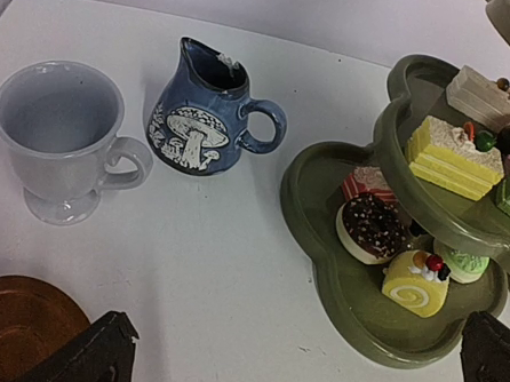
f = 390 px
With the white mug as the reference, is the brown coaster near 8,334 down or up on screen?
down
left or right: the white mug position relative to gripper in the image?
left
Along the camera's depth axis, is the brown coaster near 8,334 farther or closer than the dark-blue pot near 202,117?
closer
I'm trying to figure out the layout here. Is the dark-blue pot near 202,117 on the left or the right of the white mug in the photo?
right
